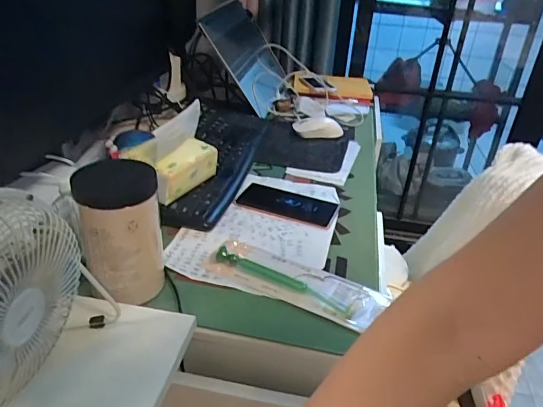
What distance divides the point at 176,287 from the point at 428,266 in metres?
0.50

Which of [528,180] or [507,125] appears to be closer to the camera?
[528,180]

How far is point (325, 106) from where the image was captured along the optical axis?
1124 millimetres

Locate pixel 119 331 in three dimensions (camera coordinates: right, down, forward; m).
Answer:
(-0.151, 0.128, 0.432)

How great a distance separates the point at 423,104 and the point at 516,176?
105.9cm

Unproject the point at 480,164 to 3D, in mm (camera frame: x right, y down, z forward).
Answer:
(913, -169, 1897)

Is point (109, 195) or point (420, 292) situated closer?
point (420, 292)

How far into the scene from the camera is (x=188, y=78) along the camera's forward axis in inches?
46.36

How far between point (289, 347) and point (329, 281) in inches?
4.40

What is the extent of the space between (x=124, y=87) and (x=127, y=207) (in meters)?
0.61

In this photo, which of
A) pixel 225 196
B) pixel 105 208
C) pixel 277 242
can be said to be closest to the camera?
pixel 105 208

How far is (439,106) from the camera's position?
1633mm

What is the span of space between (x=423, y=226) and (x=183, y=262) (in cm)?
156.6

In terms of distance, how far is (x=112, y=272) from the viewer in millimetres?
461

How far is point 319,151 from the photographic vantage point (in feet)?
3.02

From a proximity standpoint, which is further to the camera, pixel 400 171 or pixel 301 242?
pixel 400 171

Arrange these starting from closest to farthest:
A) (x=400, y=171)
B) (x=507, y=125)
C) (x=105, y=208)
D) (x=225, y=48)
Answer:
(x=105, y=208), (x=225, y=48), (x=507, y=125), (x=400, y=171)

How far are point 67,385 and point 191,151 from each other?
0.37m

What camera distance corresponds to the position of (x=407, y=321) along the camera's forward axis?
0.27m

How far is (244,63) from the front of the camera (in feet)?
3.52

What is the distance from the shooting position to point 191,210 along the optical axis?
2.078 feet

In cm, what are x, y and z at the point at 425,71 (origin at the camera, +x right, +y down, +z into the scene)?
(60.4, -51.8, 170.9)

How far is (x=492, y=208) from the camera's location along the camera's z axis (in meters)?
0.68
